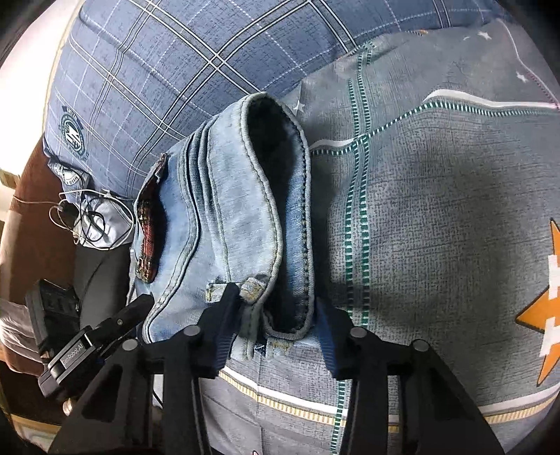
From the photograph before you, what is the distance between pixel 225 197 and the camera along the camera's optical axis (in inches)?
4.95

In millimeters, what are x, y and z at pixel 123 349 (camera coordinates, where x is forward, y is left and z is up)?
(61, 60, -45)

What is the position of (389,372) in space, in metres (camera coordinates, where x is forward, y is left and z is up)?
(0.061, -0.043, -0.051)

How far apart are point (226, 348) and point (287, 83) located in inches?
12.26

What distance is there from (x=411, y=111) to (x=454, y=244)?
0.10m

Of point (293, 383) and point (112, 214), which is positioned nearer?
point (293, 383)

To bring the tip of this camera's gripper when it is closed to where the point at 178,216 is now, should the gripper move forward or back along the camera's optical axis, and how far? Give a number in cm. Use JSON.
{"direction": "forward", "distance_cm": 2.8}

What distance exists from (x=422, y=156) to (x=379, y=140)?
0.03 m

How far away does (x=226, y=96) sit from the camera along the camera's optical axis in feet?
0.88

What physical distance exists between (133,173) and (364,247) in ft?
1.64

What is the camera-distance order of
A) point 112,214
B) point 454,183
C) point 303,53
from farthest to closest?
point 112,214
point 303,53
point 454,183

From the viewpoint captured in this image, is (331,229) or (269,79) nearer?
(331,229)

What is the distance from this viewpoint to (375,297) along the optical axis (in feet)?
0.37

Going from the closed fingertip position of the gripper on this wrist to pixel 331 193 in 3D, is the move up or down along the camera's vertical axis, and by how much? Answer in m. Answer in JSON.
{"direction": "up", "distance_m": 0.066}

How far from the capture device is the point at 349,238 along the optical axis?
0.426 feet

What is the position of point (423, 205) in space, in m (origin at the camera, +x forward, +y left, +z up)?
(0.105, -0.087, 0.017)

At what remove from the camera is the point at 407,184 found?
4.39 inches

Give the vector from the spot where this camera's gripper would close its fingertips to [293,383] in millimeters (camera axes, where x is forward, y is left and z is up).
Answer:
(1, -12, -71)

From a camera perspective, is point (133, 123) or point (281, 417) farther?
point (133, 123)

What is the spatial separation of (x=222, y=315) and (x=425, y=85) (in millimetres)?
209

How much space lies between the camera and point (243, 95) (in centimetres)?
26.8

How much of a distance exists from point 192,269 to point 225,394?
134 millimetres

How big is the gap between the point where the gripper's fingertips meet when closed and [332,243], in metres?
0.05

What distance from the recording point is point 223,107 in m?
0.29

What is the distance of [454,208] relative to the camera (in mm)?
92

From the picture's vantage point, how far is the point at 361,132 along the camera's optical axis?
0.14m

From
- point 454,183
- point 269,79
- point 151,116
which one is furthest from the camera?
point 151,116
